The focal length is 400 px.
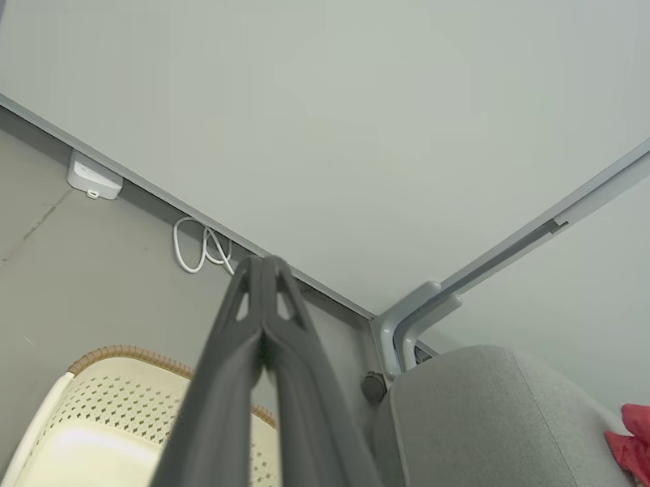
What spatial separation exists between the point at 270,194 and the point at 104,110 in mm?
319

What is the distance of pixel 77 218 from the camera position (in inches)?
25.01

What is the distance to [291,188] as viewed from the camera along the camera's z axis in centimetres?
73.3

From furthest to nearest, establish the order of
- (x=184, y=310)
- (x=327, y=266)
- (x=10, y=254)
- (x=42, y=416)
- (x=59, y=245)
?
1. (x=327, y=266)
2. (x=184, y=310)
3. (x=59, y=245)
4. (x=10, y=254)
5. (x=42, y=416)

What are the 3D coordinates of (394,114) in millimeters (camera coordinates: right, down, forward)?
(111, -211, 660)

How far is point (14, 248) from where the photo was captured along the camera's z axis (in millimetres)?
522

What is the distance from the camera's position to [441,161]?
722 millimetres

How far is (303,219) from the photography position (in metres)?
0.782

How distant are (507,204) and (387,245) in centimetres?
23.5

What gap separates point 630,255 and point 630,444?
0.470 meters

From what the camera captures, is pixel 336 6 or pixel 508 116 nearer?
pixel 336 6

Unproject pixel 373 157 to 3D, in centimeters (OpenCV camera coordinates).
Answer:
(8.3, -15.1, 70.7)

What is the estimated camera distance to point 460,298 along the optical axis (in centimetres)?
95.4

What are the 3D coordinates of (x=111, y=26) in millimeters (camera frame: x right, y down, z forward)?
(-313, -322, 537)

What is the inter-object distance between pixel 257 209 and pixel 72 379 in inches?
18.65

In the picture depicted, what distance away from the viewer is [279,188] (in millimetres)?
734

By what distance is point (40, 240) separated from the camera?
0.560 m

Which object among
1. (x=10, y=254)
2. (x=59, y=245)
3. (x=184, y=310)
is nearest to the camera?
(x=10, y=254)

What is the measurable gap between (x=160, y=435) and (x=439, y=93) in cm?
63.7

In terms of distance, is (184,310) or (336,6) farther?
(184,310)

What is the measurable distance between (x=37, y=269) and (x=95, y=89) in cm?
30.1

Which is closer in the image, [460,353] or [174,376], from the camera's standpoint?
[174,376]

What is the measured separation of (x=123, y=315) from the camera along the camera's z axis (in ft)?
1.916
